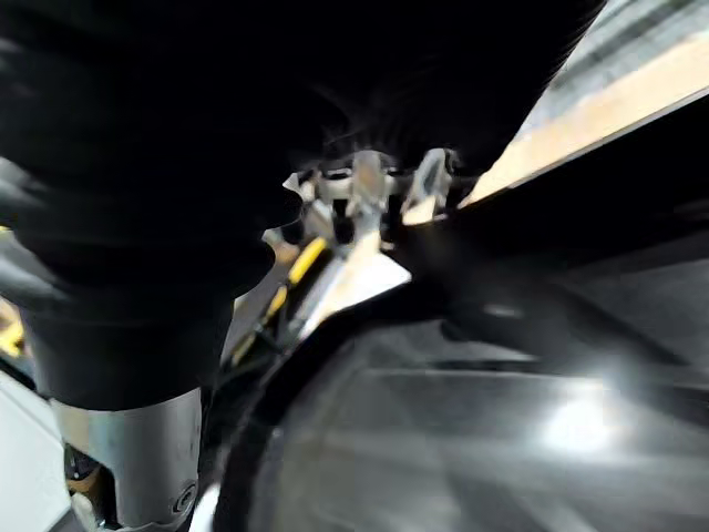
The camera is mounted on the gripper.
Compare the depth of the spot at pixel <293, 171> and the spot at pixel <191, 513>. Which is farther?
the spot at pixel <191, 513>
Compare the depth of the spot at pixel <586, 323> and the spot at pixel <127, 418>. Which is farther?
the spot at pixel <586, 323>
Guess how far the spot at pixel <196, 463> is from the lens. No need to be exact.
3 in
